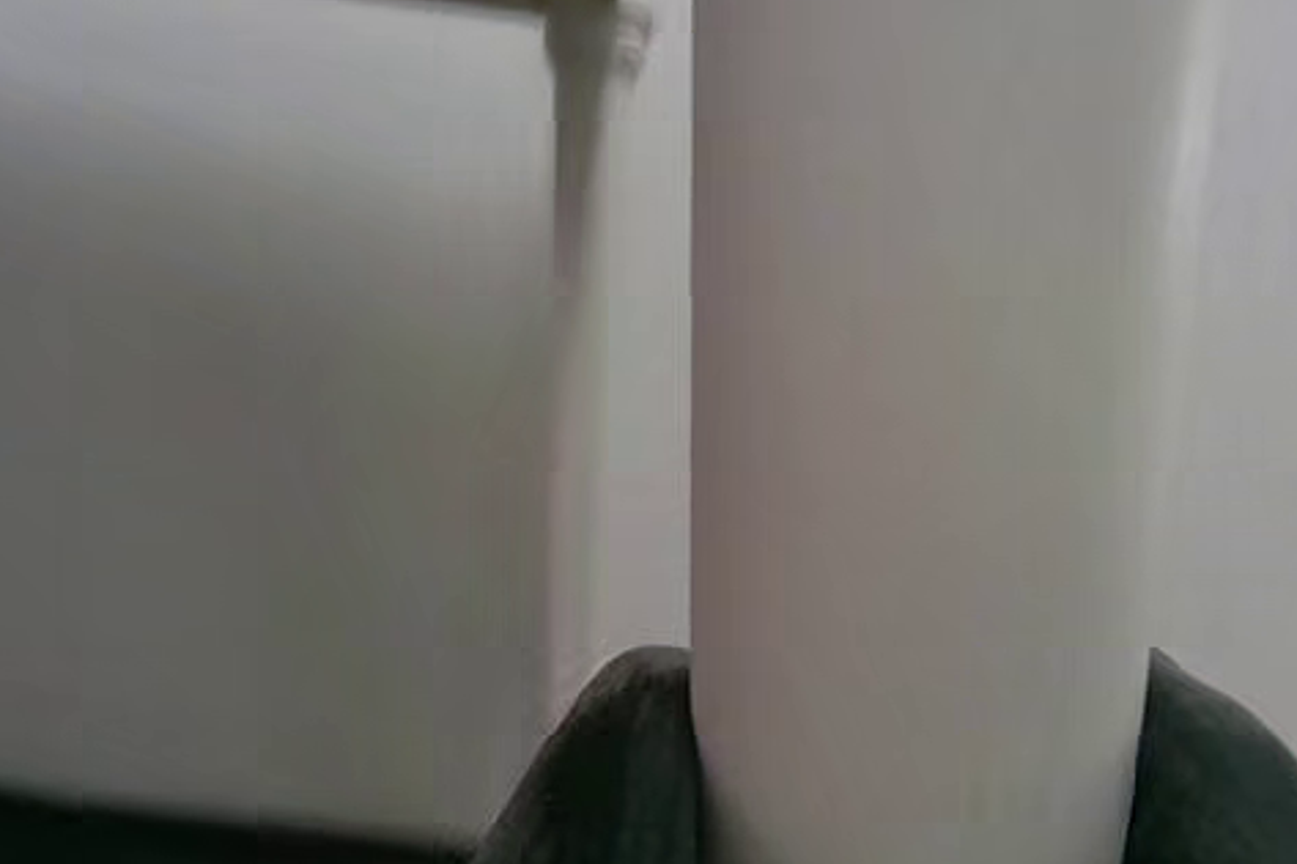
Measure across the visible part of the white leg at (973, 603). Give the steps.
Real size ≈ 2.9 cm
Edge pixels: (693, 599), (1143, 606)
Size in the image = √((1143 − 693)² + (606 − 599)²) = 450 px
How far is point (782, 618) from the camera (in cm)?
6.8
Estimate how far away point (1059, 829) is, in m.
0.070
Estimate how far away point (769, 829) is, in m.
0.071
